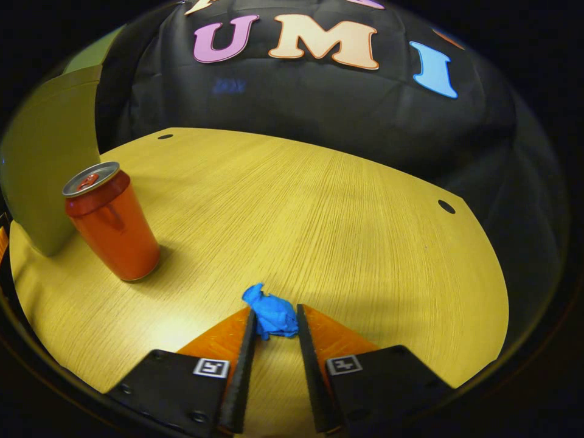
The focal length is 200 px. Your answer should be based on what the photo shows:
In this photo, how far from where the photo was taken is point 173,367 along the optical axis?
4.9cm

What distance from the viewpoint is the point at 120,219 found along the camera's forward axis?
109 mm

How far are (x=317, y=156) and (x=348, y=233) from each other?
30.2 cm

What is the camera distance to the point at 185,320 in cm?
13.0

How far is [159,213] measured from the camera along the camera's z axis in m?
0.235

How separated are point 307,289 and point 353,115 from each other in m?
0.603

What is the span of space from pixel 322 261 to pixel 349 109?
569mm

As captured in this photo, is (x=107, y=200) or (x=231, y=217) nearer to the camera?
(x=107, y=200)

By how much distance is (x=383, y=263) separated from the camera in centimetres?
22.0

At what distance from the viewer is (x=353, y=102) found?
19.93 inches

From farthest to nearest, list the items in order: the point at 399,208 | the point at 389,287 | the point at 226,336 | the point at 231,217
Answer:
the point at 399,208 → the point at 231,217 → the point at 389,287 → the point at 226,336

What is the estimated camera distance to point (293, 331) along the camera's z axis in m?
0.122

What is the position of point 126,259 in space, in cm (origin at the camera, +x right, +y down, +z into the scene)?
(-14.2, 3.5, 12.5)

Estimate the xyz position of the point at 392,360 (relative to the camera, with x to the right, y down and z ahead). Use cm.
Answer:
(4.8, 6.8, 5.8)

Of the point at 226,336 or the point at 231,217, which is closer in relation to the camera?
the point at 226,336

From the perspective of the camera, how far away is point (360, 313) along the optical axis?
0.162m

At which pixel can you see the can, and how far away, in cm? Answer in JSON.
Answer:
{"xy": [111, 222], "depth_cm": 10.2}

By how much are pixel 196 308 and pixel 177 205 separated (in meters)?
0.177
